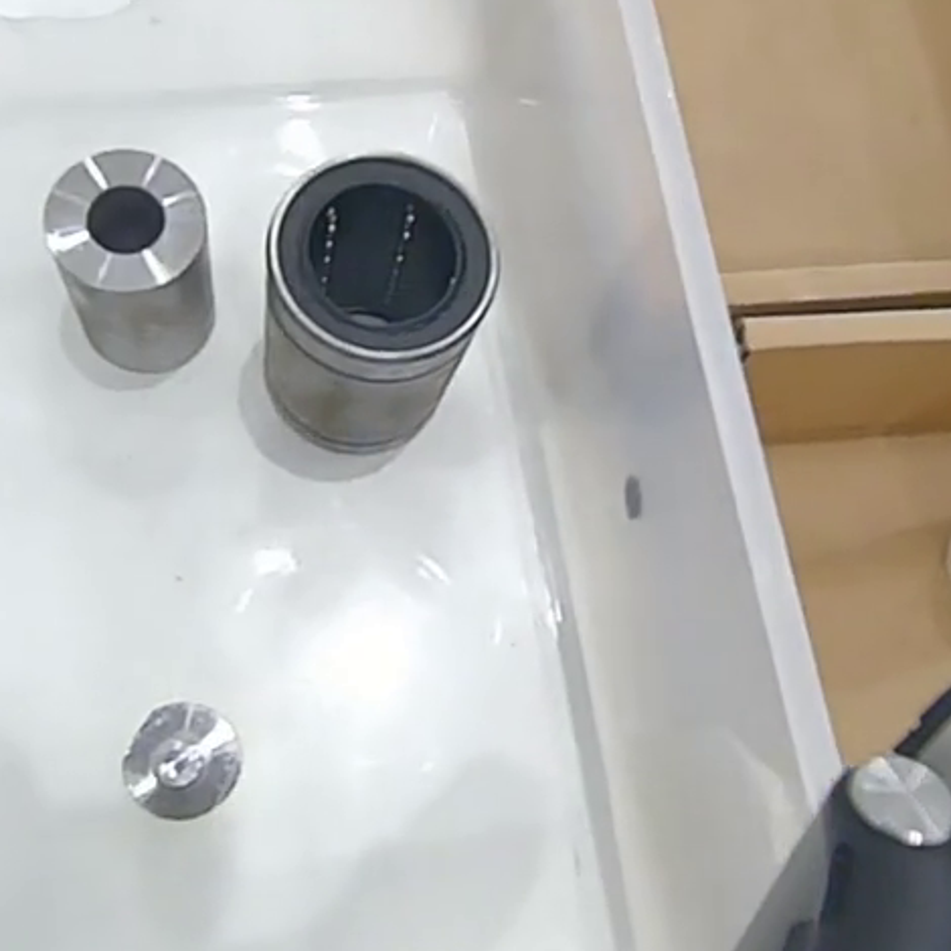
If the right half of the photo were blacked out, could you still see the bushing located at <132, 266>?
yes
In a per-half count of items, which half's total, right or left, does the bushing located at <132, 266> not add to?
right
